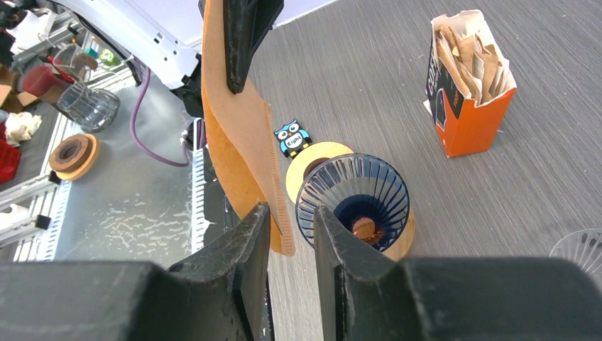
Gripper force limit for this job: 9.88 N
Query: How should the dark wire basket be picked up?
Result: Grip it gently by the rim so that the thin wires don't bend.
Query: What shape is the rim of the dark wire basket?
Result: Round, like a circle
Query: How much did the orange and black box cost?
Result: The photo doesn't show its price, so I can't tell.
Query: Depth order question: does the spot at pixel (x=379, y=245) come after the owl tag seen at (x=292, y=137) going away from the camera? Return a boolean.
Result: false
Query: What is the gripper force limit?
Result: 9.88 N
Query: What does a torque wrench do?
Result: It tightens a bolt or nut to a chosen torque.
